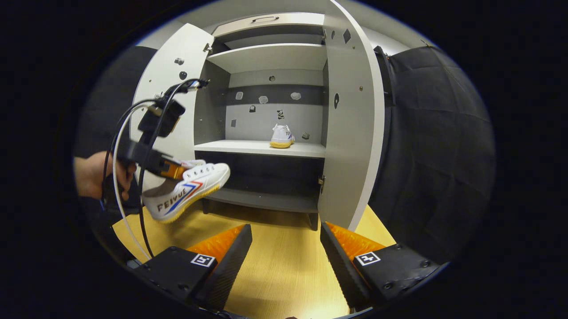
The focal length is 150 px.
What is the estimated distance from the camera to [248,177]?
701 millimetres

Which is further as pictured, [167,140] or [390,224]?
[390,224]

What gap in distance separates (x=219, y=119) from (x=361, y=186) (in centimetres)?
69.6

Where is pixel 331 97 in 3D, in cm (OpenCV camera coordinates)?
(12.5, -20.1, 33.1)

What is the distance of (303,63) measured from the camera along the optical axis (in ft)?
1.637

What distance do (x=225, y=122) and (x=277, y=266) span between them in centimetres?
77.5

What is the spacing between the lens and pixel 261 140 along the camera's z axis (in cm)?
70.9

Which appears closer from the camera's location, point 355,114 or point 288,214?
point 355,114

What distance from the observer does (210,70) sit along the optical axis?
1.433ft

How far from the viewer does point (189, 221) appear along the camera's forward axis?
45.9 centimetres

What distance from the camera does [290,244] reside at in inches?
15.98

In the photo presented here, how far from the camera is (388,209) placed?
81.5 cm

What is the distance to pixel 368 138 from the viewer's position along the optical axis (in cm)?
15.1

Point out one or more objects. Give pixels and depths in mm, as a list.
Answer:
- wooden floor (284, 266): 307 mm
- shoe cabinet (270, 57): 459 mm

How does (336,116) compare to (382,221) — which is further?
(382,221)

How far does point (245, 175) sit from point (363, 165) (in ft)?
2.151

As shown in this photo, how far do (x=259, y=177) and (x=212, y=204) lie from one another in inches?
11.78

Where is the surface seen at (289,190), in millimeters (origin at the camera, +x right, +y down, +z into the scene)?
(19, 128, 577)
